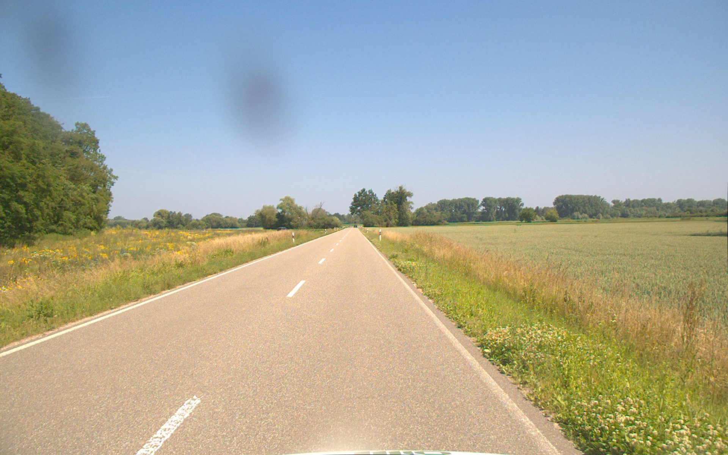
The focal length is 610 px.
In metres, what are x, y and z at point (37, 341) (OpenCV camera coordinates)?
(-4.53, 1.53, 8.34)

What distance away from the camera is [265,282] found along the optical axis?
16.9 meters

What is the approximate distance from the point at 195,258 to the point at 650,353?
21.0 meters

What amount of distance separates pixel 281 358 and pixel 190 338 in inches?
78.0

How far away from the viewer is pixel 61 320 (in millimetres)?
9824

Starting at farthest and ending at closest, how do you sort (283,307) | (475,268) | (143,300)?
1. (475,268)
2. (143,300)
3. (283,307)

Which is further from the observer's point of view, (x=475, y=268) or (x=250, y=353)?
(x=475, y=268)

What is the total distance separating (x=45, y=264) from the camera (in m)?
35.1

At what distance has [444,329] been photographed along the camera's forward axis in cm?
910

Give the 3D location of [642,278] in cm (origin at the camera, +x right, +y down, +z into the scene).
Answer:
(853, 164, 1916)

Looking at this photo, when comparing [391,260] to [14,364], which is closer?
[14,364]

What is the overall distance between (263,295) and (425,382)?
8.13 metres

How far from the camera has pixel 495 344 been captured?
7.51 m

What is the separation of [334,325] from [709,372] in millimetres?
5128

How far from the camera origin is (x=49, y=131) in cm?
6592

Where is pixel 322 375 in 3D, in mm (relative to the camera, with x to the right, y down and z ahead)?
(-485, 1485, 6289)

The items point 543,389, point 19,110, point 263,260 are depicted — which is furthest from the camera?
point 19,110

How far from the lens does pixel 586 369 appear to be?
594 cm

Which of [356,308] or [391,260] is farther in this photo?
[391,260]

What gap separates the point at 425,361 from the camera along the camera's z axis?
7.01m

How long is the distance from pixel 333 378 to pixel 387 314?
451 cm

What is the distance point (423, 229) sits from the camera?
116ft

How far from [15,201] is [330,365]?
189 ft
